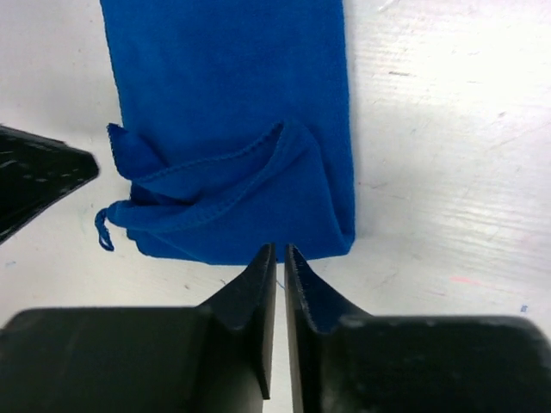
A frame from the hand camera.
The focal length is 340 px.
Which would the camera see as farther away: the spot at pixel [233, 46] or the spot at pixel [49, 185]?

The spot at pixel [233, 46]

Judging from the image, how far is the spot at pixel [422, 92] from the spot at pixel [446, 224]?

Approx. 7.0 centimetres

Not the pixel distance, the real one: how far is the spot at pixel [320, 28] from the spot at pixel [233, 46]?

Approx. 4.8 centimetres

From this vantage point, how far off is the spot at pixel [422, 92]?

Approx. 16.6 centimetres

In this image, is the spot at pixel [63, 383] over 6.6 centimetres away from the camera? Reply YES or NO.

NO

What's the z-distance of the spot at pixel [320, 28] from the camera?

Approx. 16.5 centimetres

